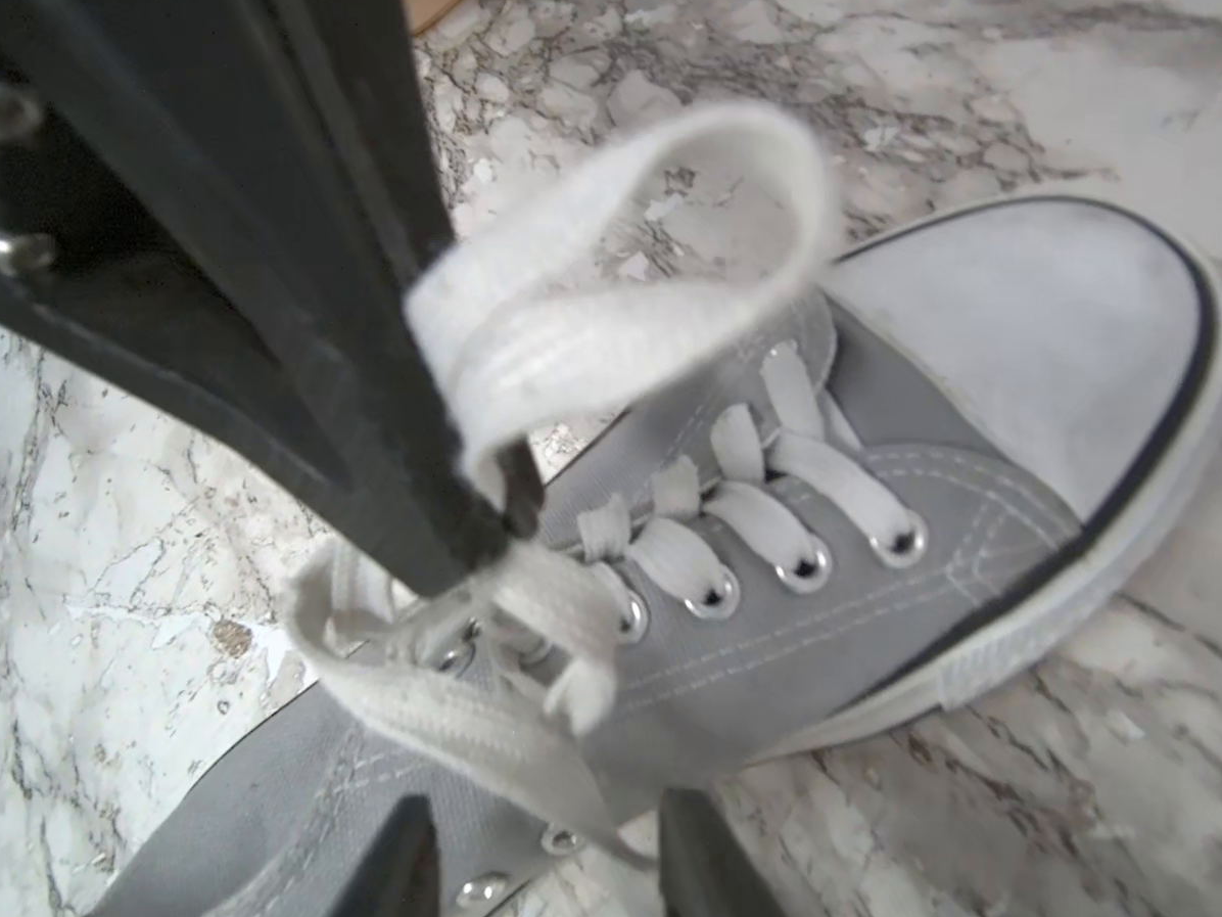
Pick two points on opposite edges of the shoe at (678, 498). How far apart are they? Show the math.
Physical size ≈ 24.0 cm
Edges: (128, 863), (1116, 208)
Size in pixels = √((1116 - 128)² + (863 - 208)²) = 1185 px
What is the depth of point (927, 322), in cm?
13.0
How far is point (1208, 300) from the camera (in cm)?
11.8
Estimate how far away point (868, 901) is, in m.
0.13
